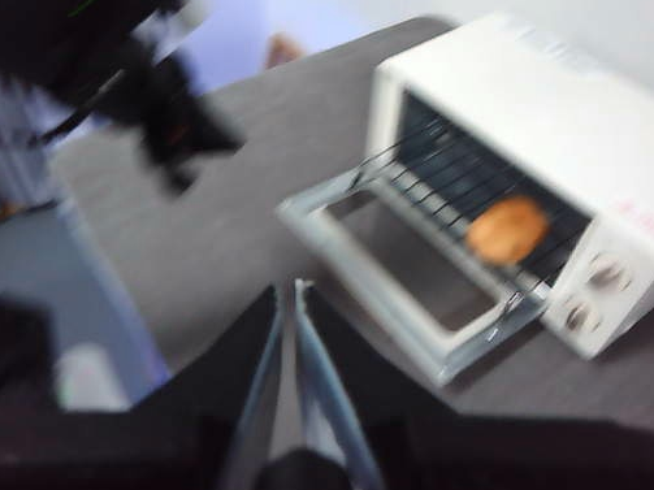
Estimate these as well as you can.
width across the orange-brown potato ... 8.3 cm
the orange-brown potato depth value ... 61.0 cm
